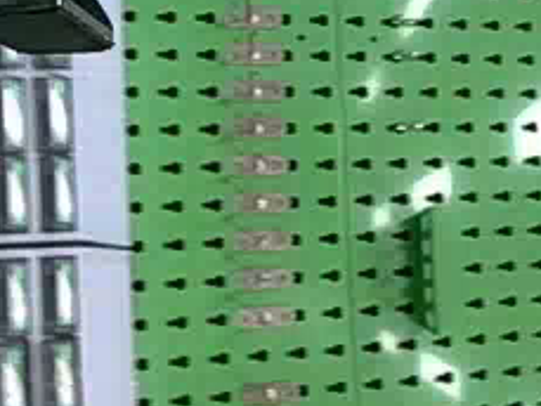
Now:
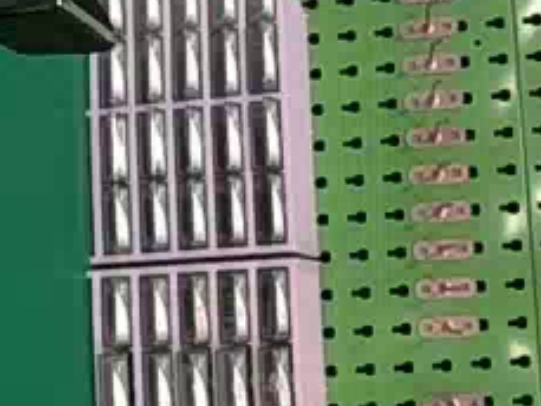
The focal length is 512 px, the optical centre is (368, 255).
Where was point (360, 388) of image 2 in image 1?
[173, 381]
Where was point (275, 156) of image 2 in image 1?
[61, 138]
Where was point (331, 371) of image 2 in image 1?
[142, 365]
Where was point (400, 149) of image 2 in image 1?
[219, 139]
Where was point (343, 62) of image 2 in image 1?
[162, 44]
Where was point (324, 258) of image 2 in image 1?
[136, 247]
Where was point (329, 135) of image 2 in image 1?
[144, 120]
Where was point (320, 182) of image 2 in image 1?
[133, 169]
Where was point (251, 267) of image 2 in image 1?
[33, 256]
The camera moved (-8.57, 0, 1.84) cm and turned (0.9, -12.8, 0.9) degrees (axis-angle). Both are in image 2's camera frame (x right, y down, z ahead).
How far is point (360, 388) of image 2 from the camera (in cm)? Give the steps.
Same point in image 1: (173, 381)
Lens distortion: small
Without the rotation = (173, 381) rotated by (-0.9, 12.8, -0.9) degrees = (297, 384)
Disparity in x = 297 − 360 = -63 px
Pixels from centre = 297 − 368 = -71 px
Depth = (focal length × move right − pixels from centre × move ahead) ÷ disparity = (512 × (-8.57) − (-71) × 1.84) ÷ (-63) = (-4387.84 − (-130.64)) ÷ (-63) = -4257.2 ÷ (-63) = 67.6 cm
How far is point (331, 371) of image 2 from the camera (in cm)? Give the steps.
Same point in image 1: (142, 365)
Lens distortion: small
Without the rotation = (142, 365) rotated by (-0.9, 12.8, -0.9) degrees = (269, 368)
Disparity in x = 269 − 331 = -62 px
Pixels from centre = 269 − 368 = -99 px
Depth = (focal length × move right − pixels from centre × move ahead) ÷ disparity = (512 × (-8.57) − (-99) × 1.84) ÷ (-62) = (-4387.84 − (-182.16)) ÷ (-62) = -4205.68 ÷ (-62) = 67.8 cm
